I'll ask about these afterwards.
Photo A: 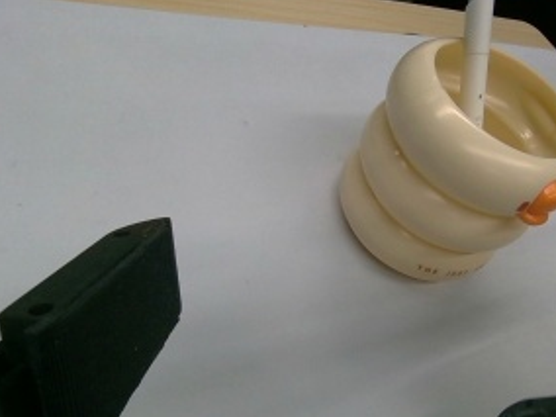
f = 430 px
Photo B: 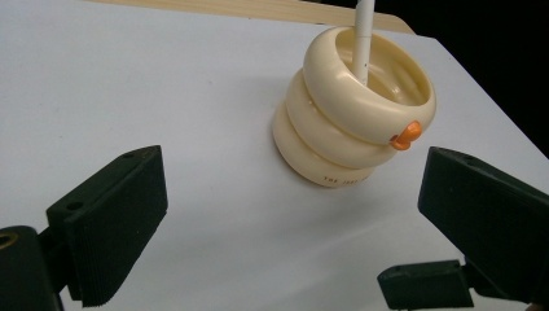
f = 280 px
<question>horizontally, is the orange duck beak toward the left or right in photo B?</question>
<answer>right</answer>
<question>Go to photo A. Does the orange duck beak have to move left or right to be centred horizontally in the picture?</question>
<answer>left</answer>
